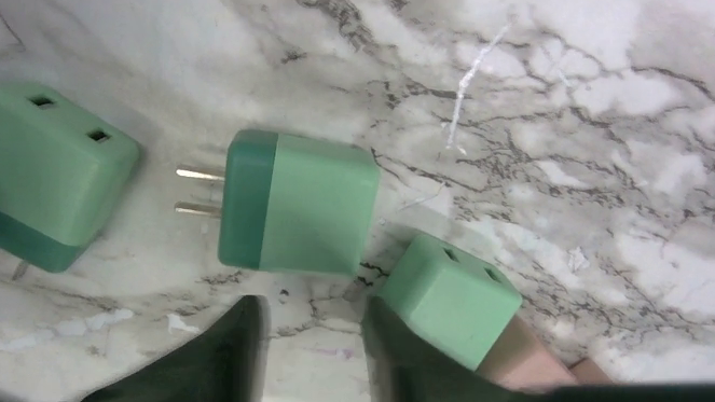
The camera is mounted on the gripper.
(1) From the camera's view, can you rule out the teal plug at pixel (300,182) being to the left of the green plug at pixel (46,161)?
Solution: Yes
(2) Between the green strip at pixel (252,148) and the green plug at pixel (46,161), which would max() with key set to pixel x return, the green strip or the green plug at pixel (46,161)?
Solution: The green strip
